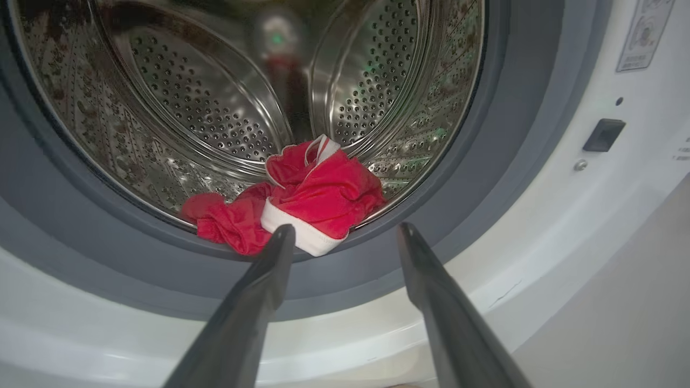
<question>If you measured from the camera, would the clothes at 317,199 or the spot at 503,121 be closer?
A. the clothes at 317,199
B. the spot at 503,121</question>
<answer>B</answer>
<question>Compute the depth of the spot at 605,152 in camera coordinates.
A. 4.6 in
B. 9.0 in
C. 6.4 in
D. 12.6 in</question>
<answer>C</answer>
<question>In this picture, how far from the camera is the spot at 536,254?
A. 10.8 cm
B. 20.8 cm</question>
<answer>B</answer>
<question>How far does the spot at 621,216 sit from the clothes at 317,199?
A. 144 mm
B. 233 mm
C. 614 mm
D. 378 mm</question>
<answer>B</answer>
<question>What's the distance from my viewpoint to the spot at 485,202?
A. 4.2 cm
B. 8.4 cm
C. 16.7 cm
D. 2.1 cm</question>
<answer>C</answer>
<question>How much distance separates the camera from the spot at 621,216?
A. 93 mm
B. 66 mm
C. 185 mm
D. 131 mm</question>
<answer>C</answer>
